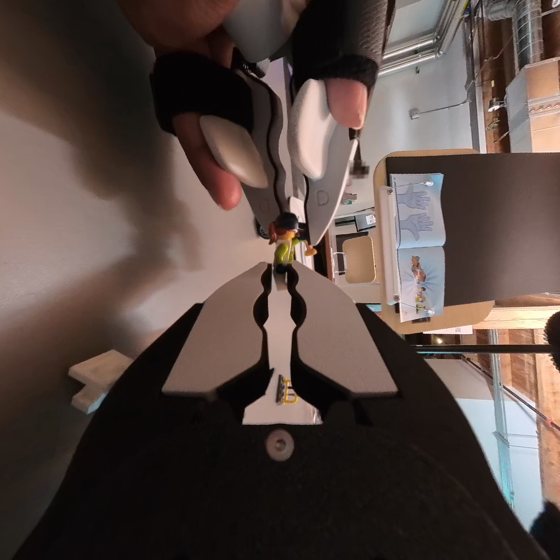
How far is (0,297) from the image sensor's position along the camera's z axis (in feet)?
0.219

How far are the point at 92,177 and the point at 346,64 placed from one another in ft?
0.341

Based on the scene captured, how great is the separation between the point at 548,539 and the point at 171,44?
1.004 ft

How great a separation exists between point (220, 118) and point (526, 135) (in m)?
3.825

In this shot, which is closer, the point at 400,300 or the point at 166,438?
the point at 166,438

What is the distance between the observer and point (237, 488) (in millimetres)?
43

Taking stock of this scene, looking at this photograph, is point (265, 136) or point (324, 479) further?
point (265, 136)

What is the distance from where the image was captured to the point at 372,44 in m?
0.080

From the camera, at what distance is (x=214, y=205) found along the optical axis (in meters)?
0.179

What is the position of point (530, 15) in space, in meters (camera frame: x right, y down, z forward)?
(2.598, -2.752, 2.440)

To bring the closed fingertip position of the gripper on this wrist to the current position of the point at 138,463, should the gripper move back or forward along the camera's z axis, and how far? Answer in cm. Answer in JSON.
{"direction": "back", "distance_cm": 9.7}

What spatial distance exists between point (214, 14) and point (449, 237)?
1.662ft

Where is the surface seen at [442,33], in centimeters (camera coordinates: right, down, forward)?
(257.0, -390.4, 372.0)

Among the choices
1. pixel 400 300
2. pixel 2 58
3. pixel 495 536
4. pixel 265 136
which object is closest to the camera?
pixel 495 536

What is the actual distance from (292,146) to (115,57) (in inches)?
3.85

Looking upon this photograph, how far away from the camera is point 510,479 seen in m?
3.468

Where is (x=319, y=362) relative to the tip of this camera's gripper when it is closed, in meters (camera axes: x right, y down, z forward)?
(0.012, 0.033, -0.073)

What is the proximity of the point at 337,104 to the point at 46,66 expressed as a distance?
10.4 centimetres

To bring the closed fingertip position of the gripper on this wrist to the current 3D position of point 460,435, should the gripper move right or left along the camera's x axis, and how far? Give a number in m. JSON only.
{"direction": "right", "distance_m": 0.042}

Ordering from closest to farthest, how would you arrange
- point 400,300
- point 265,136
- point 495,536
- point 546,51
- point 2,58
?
1. point 495,536
2. point 2,58
3. point 265,136
4. point 400,300
5. point 546,51

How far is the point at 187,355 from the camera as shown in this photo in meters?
0.073

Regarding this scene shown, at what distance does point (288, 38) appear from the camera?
0.302ft

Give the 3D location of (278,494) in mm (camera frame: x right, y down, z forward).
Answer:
(0, 39, 43)

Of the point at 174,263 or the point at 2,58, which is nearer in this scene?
the point at 2,58

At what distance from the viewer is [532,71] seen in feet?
7.805

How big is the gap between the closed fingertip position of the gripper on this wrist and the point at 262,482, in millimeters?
110

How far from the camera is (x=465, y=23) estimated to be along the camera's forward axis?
3.649m
